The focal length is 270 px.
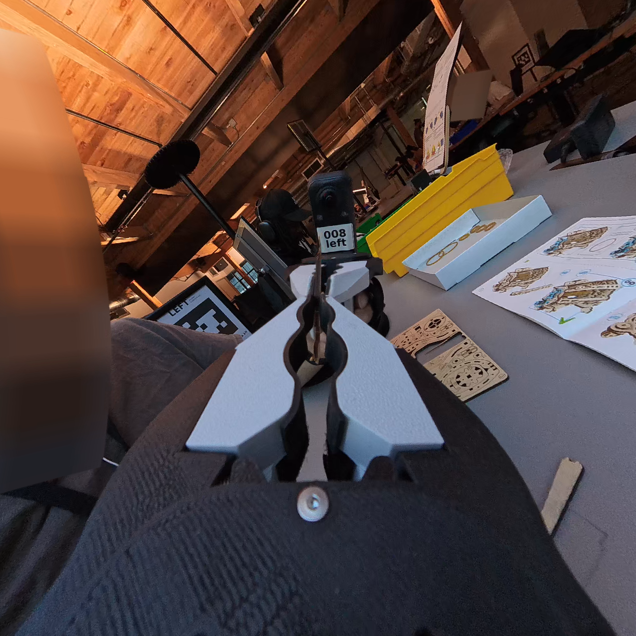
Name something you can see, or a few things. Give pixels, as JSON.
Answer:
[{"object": "white box", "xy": [478, 237]}]

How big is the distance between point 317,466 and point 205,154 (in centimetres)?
567.8

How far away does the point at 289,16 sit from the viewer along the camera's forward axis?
9.993 feet

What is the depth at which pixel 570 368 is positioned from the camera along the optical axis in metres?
0.185

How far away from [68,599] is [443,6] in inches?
241.23

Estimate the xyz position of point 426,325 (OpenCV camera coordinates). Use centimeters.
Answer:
(14.4, 0.9, 35.4)

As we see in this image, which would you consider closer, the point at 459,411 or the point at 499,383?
the point at 459,411

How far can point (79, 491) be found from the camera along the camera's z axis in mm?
261

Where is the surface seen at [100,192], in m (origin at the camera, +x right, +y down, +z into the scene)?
(-3.125, -1.804, 3.828)

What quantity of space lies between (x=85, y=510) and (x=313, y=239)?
1812mm

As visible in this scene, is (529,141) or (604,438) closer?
(604,438)

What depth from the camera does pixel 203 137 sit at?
170.12 inches

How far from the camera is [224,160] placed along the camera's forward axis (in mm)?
4792

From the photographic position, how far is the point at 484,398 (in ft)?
0.698

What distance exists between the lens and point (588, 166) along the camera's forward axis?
408mm

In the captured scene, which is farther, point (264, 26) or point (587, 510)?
point (264, 26)

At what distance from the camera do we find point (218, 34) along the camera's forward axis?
3.105 metres

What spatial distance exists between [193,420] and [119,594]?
1.31 inches
